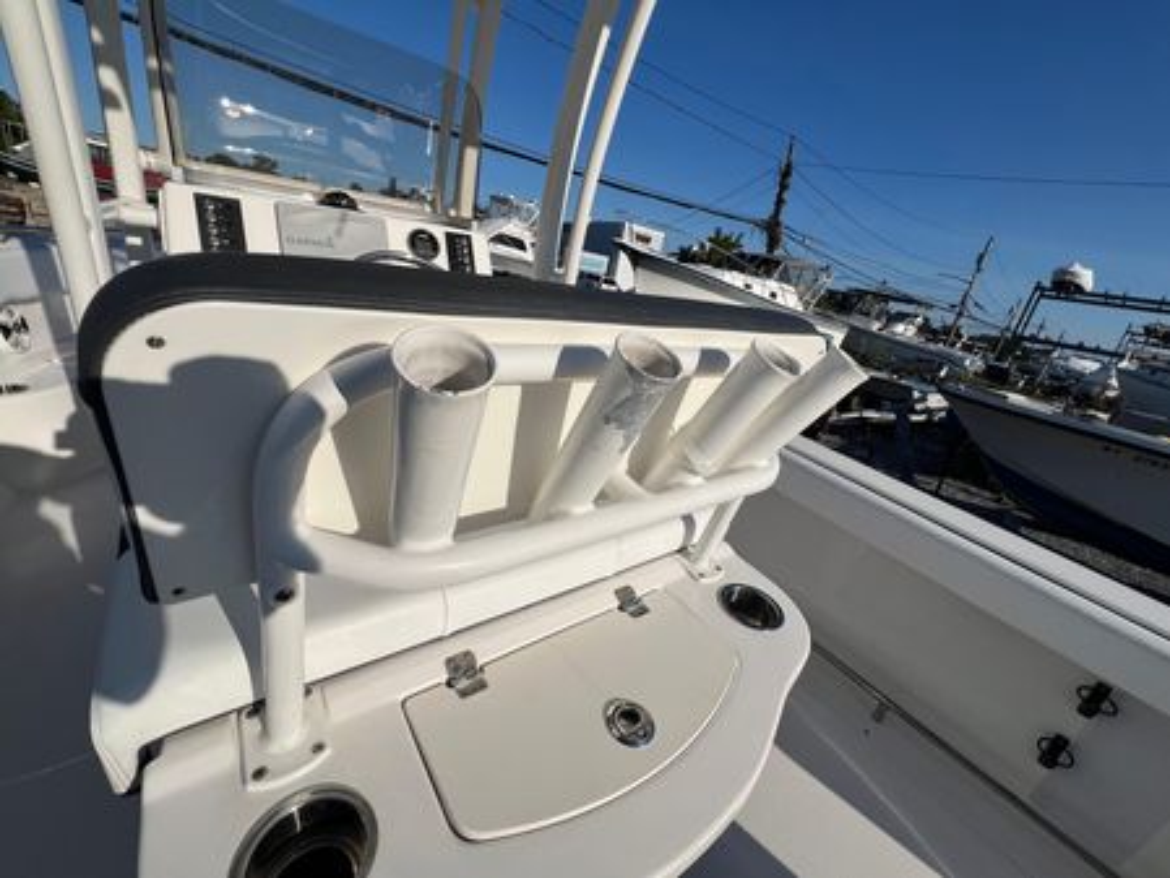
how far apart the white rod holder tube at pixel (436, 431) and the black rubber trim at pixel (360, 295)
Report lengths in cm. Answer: 17.5
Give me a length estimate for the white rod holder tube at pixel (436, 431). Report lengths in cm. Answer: 24.4
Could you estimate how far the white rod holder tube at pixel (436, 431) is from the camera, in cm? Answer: 63.6
